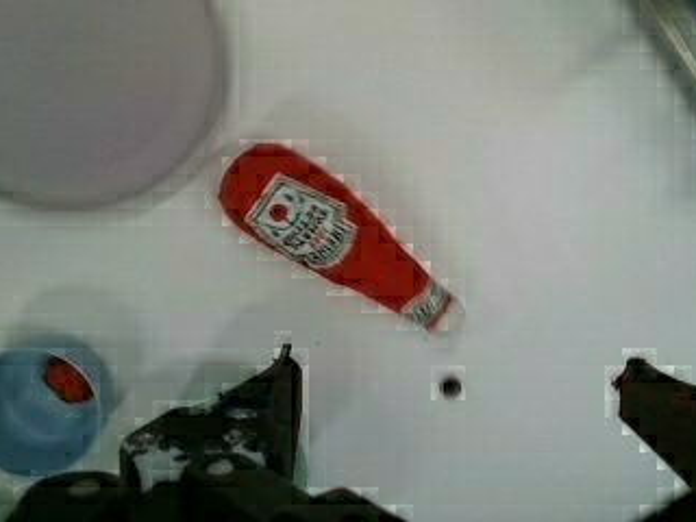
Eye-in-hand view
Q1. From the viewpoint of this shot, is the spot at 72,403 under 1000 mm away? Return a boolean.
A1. true

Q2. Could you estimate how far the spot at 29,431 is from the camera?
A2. 515 mm

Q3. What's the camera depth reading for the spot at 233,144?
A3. 538 mm

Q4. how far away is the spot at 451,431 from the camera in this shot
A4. 519 mm

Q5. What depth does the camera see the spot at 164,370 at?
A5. 518 mm

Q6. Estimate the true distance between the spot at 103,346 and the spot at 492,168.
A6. 338 mm

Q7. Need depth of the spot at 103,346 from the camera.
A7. 520 mm

